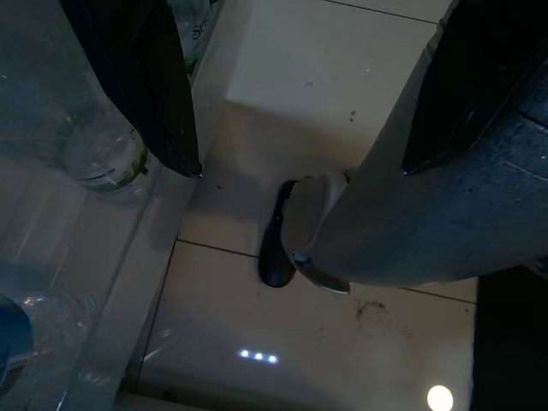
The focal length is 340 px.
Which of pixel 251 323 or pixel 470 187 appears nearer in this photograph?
pixel 470 187

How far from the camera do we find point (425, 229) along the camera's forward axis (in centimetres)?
13.2

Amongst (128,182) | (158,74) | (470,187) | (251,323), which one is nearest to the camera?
(158,74)

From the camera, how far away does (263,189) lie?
627 millimetres

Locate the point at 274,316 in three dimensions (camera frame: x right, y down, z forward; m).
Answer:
(0.001, 0.181, 0.591)

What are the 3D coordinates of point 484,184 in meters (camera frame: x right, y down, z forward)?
(0.063, -0.008, 0.102)

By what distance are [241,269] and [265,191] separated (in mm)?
147

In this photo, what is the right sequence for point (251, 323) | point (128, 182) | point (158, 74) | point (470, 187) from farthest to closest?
point (251, 323) → point (128, 182) → point (470, 187) → point (158, 74)

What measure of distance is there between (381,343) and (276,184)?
13.30 inches

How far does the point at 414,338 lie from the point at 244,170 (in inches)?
16.80

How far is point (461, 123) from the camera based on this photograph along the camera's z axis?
7.9 cm

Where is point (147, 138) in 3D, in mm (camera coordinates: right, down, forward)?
(-33, -19, 88)

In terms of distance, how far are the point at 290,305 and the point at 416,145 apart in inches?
20.94

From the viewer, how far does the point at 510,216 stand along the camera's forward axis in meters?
0.108

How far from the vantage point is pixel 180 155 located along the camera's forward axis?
97mm

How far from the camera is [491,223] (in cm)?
11.3

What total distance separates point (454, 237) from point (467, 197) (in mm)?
24

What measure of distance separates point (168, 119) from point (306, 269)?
29.0 cm

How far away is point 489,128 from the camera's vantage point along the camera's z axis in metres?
0.092

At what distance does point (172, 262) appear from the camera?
0.597m

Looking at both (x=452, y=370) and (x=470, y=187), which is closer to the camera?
(x=470, y=187)

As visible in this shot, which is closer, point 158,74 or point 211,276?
point 158,74

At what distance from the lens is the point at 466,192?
107 mm
